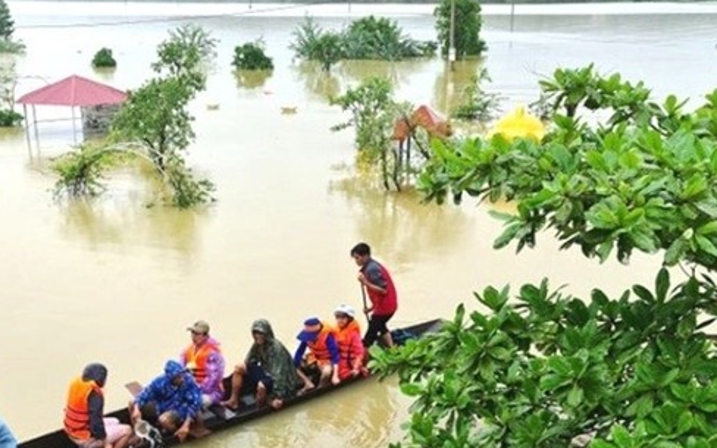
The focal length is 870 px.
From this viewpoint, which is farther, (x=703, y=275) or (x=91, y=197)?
(x=91, y=197)

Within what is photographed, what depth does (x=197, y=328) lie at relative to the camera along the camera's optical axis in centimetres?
672

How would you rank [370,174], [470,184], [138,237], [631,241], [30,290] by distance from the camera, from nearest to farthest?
[631,241] < [470,184] < [30,290] < [138,237] < [370,174]

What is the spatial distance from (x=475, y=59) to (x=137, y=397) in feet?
98.5

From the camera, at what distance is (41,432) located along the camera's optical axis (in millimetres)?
6843

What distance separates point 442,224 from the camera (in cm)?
1252

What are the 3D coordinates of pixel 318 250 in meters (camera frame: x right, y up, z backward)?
(-0.53, -0.34, -11.31)

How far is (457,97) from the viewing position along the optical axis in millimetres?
25655

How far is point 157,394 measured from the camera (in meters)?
6.46

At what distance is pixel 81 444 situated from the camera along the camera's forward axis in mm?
5989

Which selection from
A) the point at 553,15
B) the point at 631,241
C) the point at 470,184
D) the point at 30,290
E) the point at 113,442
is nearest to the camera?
the point at 631,241

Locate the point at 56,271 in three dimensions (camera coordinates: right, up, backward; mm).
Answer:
(-3634, -566, -10416)

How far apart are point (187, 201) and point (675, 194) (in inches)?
436

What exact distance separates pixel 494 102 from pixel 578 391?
19570 millimetres

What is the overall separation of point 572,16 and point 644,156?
67.2 m

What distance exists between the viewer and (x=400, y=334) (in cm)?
815

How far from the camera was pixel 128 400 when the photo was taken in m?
7.25

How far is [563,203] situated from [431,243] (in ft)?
29.9

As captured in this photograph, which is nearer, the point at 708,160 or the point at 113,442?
the point at 708,160

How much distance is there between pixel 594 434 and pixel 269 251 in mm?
8287

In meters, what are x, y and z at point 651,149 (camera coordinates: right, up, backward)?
(0.95, 0.24, -2.85)

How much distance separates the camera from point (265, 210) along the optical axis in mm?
13059

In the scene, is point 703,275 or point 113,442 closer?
point 703,275
